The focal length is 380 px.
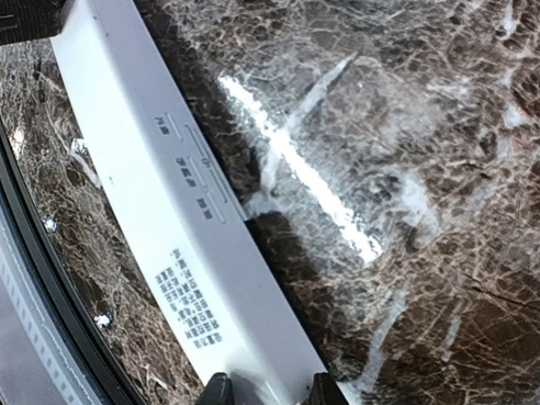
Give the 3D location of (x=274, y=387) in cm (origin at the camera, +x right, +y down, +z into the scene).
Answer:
(0.1, 4.6, 8.7)

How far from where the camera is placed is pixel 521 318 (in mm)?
75

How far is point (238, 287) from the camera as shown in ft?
0.31

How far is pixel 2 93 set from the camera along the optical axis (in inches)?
8.39

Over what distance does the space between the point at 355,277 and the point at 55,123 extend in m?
0.16

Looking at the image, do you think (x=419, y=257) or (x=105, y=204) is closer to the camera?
(x=419, y=257)

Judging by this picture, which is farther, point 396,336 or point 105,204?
point 105,204

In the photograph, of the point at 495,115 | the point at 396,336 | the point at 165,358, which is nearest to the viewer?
the point at 495,115

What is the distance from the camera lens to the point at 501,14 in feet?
0.21

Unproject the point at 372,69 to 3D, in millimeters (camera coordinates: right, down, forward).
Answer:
(25, -32, 85)

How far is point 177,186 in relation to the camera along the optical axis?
95 millimetres

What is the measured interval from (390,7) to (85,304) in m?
0.20

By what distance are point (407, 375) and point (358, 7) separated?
9.9 centimetres

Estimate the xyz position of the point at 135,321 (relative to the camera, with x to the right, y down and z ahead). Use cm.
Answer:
(-6.1, 5.4, 15.9)

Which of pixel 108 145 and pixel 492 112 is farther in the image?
pixel 108 145

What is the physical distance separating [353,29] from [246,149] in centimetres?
4.6

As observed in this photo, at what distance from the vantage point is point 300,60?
0.10m

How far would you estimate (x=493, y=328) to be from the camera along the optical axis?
3.11 inches

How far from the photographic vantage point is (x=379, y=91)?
8.5cm

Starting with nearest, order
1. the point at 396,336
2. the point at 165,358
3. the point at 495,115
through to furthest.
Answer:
the point at 495,115, the point at 396,336, the point at 165,358

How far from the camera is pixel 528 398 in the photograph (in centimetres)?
7.5

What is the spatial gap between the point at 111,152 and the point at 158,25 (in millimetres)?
51

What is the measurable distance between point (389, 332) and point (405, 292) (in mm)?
13
